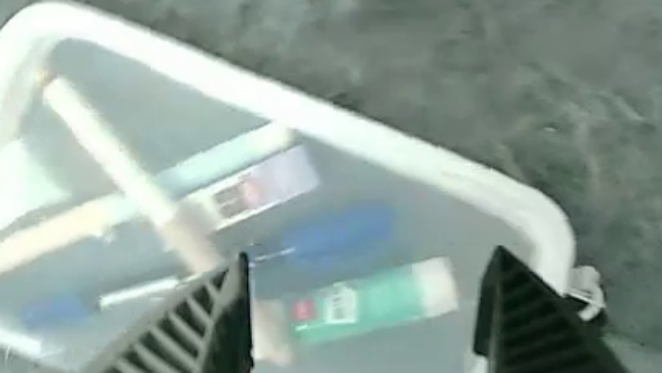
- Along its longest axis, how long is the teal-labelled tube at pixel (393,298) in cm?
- Around 6.2 cm
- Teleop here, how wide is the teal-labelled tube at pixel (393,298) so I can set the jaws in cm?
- Around 1.9 cm
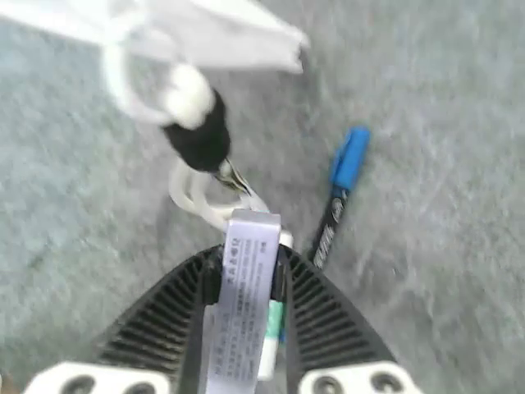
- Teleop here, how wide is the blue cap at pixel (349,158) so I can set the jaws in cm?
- Around 1.8 cm
